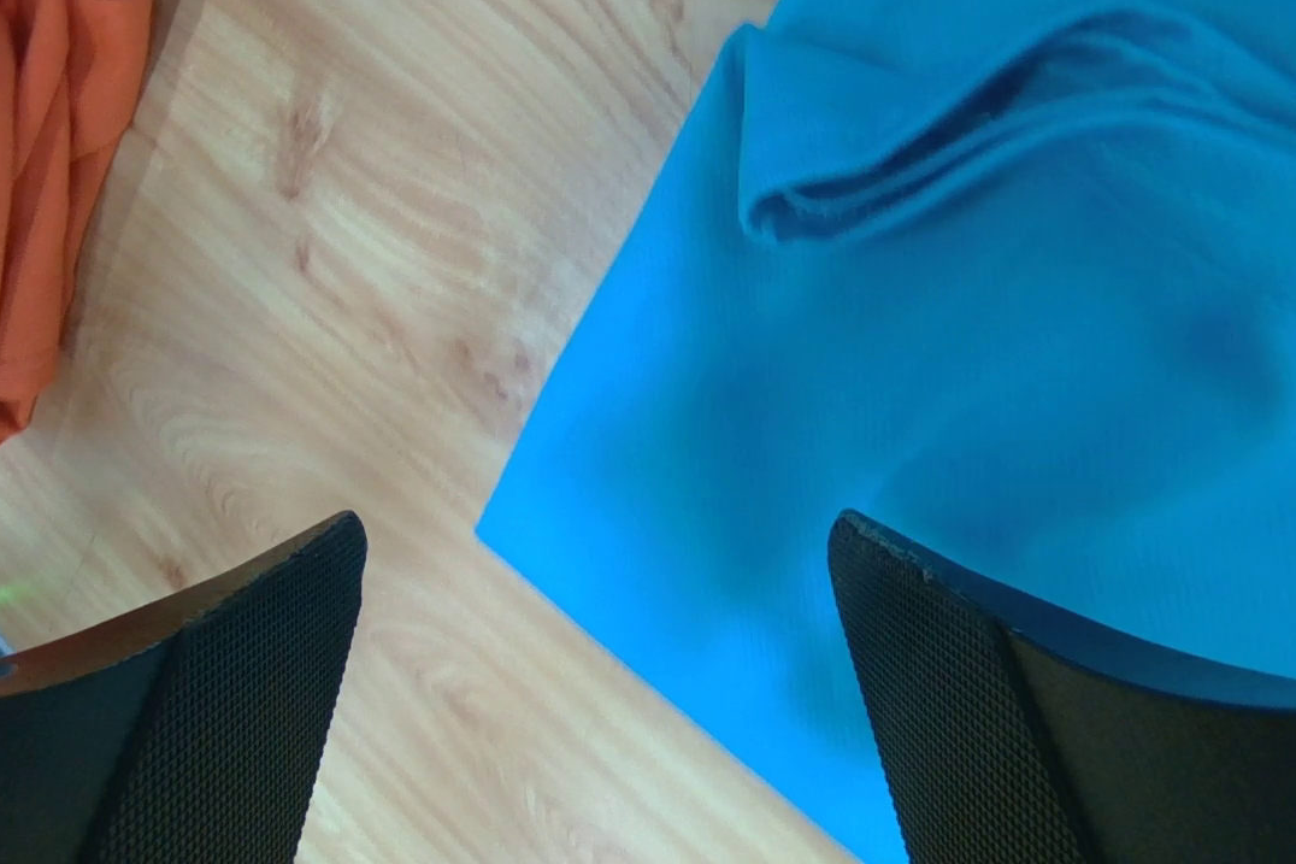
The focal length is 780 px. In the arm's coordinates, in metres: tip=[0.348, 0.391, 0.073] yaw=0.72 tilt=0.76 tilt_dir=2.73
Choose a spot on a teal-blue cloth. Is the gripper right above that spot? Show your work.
Teal-blue cloth: at (985, 313)
Going straight down, the gripper lands at: (658, 472)
Gap right in the image: about 0.066 m
Gap up in the image: about 0.037 m
Image right, in the arm's axes = (cos(yaw), sin(yaw)) = (cos(0.72), sin(0.72)) = (0.752, 0.659)
Image up, in the arm's axes = (-sin(yaw), cos(yaw)) = (-0.659, 0.752)
Move = gap right * image right + gap up * image up = 0.066 * (0.752, 0.659) + 0.037 * (-0.659, 0.752) = (0.025, 0.071) m
Target = tip + move = (0.348, 0.391) + (0.025, 0.071) = (0.373, 0.462) m
Length of the move = sqrt(0.025^2 + 0.071^2) = 0.075 m
Lined up (within 0.02 m)? 0.075 >= 0.02, so no
